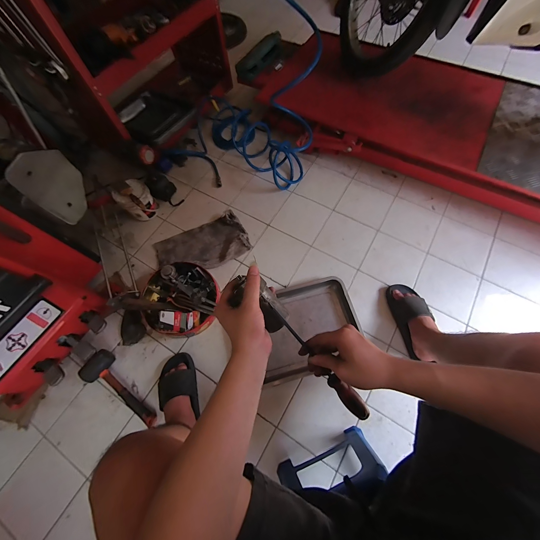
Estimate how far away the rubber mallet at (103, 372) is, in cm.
75.6
